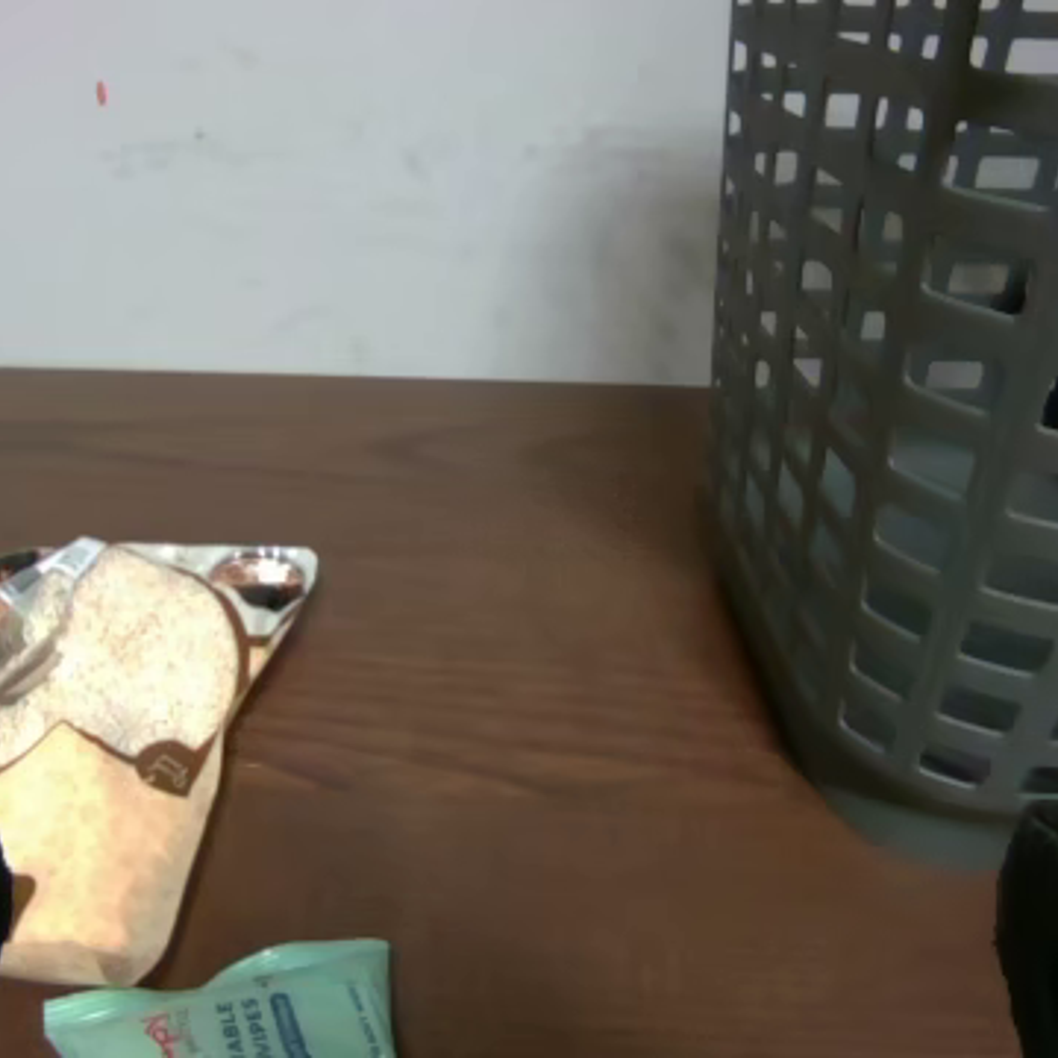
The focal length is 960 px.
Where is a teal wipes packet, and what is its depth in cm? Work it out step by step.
Location: (295, 1003)
Endpoints: (54, 999), (386, 999)
Span in the image = 386 - 54 = 332 px
Physical span ≈ 8.2 cm
Distance from the camera = focal length × physical span / span in the image = 960 × 8.2 / 332 = 23.7 cm
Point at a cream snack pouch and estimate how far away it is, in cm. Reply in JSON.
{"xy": [60, 736], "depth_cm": 31.0}
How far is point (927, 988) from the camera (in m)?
0.266
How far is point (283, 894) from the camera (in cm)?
28.8
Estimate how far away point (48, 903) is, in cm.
27.0
